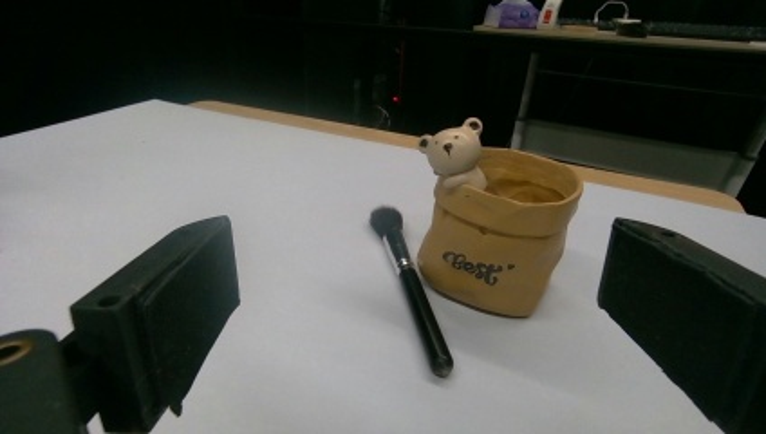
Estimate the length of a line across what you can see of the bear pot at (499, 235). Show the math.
True span ~ 9.9 cm
Edges: (447, 295), (511, 150)
Span in pixels = sqrt((511 - 447)**2 + (295 - 150)**2) = 158 px
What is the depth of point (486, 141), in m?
1.889
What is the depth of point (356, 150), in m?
0.459
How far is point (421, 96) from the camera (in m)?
1.977
